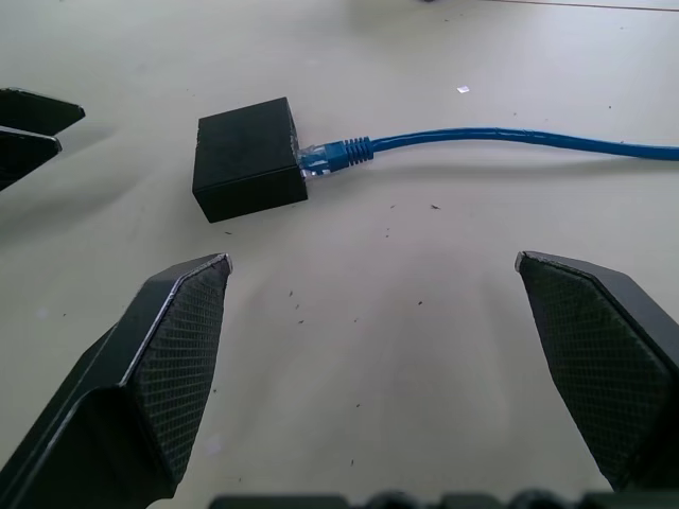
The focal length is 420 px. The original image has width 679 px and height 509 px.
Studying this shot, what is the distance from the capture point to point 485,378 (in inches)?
4.37

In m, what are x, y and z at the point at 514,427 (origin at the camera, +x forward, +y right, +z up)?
(0.101, 0.044, -0.042)

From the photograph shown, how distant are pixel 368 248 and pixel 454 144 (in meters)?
0.062

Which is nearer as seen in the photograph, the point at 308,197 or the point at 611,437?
the point at 611,437

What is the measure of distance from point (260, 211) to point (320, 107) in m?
0.073

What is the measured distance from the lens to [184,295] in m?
0.074

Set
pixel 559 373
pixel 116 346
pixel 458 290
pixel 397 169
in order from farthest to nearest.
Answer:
1. pixel 397 169
2. pixel 458 290
3. pixel 559 373
4. pixel 116 346

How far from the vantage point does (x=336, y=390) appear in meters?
0.118

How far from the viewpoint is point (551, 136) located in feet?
0.513

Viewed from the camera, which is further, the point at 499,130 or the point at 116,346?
the point at 499,130

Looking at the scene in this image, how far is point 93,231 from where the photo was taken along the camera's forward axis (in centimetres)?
18.4

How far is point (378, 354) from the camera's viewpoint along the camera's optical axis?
123 mm

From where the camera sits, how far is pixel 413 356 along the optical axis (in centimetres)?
12.0

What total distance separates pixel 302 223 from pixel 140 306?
0.099 metres

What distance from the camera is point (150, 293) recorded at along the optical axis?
0.072 metres

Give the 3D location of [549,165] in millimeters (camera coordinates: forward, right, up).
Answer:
(156, 81, 33)

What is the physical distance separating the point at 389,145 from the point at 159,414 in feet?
0.448

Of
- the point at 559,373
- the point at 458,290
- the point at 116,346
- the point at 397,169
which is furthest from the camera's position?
the point at 397,169

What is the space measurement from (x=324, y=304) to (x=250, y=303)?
26 mm

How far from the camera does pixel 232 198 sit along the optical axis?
0.166 m

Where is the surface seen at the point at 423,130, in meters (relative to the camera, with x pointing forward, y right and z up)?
(0.183, 0.039, 0.054)

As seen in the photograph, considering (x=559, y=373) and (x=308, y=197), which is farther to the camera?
(x=308, y=197)
